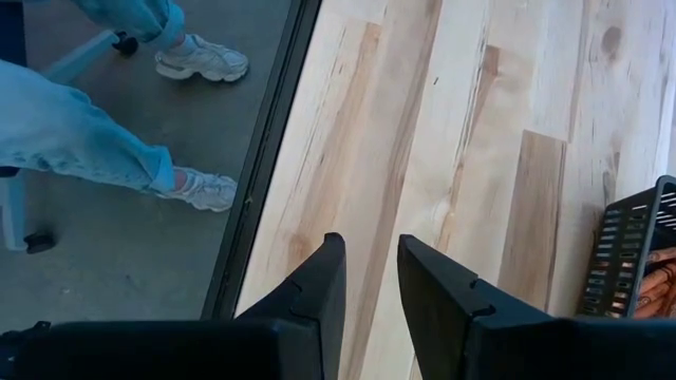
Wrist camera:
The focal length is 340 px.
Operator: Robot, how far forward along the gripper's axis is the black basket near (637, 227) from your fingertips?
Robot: 110 millimeters
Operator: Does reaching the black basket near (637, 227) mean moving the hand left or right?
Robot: right
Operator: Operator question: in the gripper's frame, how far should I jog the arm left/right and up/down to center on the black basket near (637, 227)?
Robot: right 186 millimeters; down 48 millimeters
